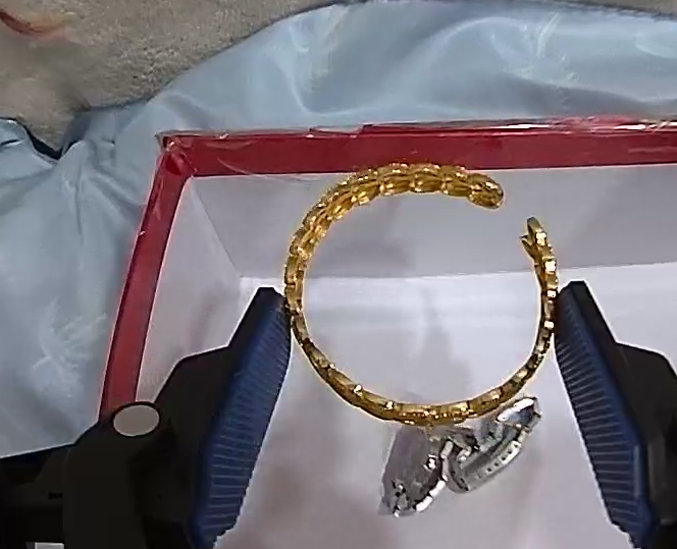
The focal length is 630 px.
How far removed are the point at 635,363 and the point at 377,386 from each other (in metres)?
0.154

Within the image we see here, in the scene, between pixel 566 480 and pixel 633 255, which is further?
pixel 633 255

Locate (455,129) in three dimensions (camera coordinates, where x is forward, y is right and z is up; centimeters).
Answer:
(17.9, 3.4, 4.2)

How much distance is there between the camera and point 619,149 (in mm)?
178

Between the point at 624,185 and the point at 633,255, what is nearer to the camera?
the point at 624,185

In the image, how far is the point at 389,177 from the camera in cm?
13.8

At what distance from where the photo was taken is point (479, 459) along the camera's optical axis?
211 millimetres

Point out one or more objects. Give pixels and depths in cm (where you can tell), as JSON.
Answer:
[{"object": "red-rimmed box", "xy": [623, 140], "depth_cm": 17.5}, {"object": "open gold bangle", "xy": [419, 287]}]

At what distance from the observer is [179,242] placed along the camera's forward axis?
197 millimetres

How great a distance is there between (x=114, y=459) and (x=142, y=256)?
0.106 meters

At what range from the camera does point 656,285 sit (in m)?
0.238

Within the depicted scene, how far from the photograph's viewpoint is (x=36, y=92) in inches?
11.70

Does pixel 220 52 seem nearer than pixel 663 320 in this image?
No

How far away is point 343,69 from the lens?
0.261 meters

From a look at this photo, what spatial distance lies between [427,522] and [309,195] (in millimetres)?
121

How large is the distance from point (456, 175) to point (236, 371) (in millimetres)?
70

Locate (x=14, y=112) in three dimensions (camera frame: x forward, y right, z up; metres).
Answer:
(0.314, -0.185, 0.081)

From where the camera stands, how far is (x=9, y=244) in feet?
0.862
